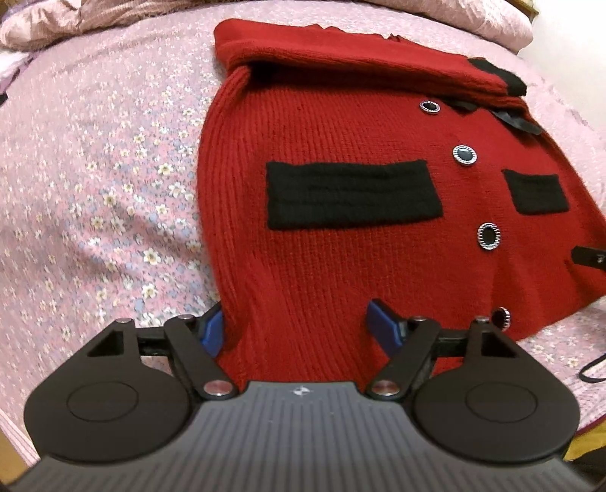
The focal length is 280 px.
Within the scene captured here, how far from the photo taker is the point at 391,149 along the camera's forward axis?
7.87 inches

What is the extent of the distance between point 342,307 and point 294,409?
0.343 ft

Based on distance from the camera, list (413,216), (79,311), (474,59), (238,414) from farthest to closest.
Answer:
1. (474,59)
2. (413,216)
3. (79,311)
4. (238,414)

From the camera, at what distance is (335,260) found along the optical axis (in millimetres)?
165

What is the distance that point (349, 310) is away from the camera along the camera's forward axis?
0.155 metres

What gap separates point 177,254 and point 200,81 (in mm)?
192

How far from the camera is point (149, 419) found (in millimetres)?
45

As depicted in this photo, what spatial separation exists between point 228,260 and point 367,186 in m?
0.099

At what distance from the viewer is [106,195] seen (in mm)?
158

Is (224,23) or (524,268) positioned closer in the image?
(524,268)

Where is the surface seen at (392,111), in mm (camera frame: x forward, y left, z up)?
(232, -82, 117)

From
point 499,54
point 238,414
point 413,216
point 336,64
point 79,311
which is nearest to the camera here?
point 238,414

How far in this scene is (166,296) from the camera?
0.141 metres

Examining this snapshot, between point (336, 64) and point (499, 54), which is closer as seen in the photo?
point (336, 64)

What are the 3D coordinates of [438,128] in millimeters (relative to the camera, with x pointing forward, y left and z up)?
(225, -124, 102)

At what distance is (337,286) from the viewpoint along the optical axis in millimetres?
160

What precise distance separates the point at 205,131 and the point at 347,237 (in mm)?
119

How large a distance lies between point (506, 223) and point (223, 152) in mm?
227

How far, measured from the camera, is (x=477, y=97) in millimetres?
266

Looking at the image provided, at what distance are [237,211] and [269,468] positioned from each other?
0.429 feet

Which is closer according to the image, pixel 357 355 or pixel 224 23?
pixel 357 355

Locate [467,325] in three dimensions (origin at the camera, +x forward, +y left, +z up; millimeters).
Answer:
(161, -111, -58)

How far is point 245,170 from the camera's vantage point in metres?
0.169
